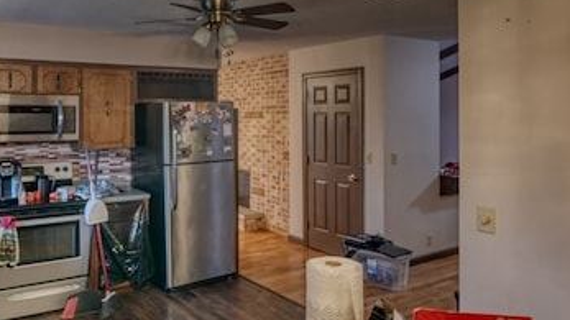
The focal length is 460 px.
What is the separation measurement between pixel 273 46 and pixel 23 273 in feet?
11.3

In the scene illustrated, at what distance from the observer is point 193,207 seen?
13.5 feet

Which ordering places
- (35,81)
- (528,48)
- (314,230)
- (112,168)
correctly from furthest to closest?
(314,230)
(112,168)
(35,81)
(528,48)

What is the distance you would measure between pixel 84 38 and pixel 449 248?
14.5 feet

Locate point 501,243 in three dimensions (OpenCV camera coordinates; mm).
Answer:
(914, 352, 2301)

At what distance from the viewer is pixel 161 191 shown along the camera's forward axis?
396 cm

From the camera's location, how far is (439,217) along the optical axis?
5479 millimetres

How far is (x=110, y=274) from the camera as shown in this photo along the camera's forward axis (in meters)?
3.74

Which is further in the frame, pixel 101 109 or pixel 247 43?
pixel 247 43

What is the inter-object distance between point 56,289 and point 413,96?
12.7 feet

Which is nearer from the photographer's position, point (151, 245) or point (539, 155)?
point (539, 155)

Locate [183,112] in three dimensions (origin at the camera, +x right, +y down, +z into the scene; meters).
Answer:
(-0.91, -0.42, 3.97)

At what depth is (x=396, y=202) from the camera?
5.03m

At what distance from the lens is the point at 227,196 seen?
4.33m

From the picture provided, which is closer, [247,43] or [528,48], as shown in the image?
[528,48]

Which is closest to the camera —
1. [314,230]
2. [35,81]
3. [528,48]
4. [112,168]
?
[528,48]

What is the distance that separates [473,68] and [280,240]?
3921mm

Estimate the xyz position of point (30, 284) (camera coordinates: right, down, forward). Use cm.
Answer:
(-194, 96, 332)

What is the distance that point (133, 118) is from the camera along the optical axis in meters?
4.25

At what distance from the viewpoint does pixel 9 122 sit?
3474 mm

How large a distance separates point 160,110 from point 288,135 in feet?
7.41

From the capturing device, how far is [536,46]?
212cm

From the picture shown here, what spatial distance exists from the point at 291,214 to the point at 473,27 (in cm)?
382
